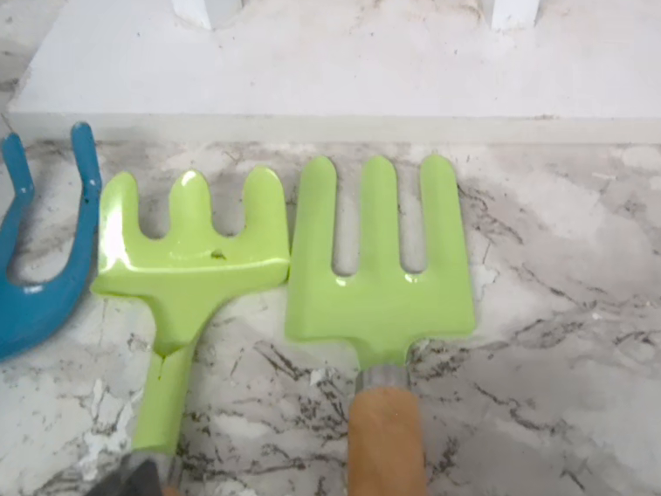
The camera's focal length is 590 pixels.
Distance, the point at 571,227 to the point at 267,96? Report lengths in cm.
14.8

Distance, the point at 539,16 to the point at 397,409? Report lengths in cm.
21.5

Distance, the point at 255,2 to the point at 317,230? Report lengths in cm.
14.2

